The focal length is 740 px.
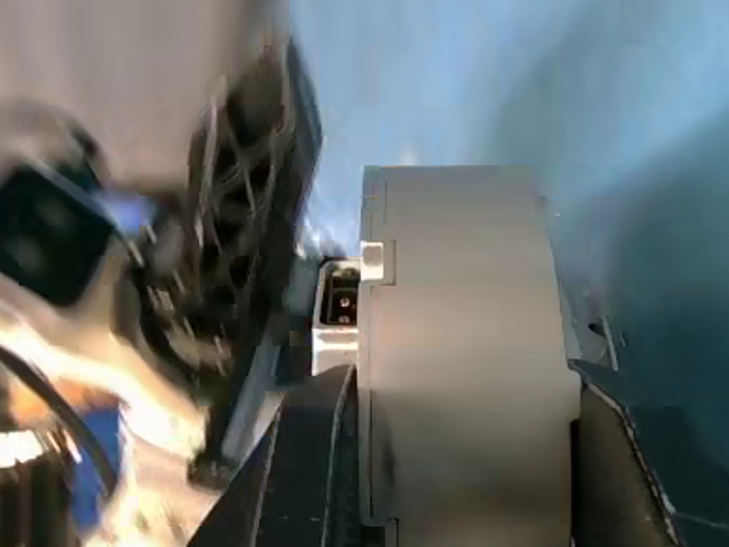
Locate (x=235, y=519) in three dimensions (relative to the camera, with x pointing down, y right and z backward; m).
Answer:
(0.023, -0.012, -0.069)

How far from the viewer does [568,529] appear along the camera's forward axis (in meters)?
0.082

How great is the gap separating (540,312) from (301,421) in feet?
0.106

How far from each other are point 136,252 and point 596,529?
0.154 meters

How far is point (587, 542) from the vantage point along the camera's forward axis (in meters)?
0.080

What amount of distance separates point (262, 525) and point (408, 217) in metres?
0.052

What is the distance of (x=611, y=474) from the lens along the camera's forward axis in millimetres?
73

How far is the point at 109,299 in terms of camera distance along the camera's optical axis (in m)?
0.198

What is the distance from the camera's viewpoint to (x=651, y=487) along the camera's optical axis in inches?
2.62

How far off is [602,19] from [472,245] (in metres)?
0.097

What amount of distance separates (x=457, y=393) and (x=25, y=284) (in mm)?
144

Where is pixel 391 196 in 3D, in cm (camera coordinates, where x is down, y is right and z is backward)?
(-1.1, 0.4, -11.0)

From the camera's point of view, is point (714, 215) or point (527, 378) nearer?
point (527, 378)

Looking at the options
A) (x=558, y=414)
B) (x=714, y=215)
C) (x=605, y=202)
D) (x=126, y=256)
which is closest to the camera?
(x=558, y=414)

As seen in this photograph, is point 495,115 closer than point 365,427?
No

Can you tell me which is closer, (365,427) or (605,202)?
(365,427)

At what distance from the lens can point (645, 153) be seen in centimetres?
15.4

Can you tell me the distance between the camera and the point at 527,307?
91 mm

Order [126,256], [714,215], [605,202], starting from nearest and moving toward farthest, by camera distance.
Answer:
[714,215], [605,202], [126,256]

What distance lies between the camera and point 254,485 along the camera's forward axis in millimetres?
71

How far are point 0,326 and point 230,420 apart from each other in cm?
6.9

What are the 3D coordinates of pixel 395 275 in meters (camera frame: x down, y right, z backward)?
(0.000, 0.004, -0.096)

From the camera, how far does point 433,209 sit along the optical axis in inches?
4.19
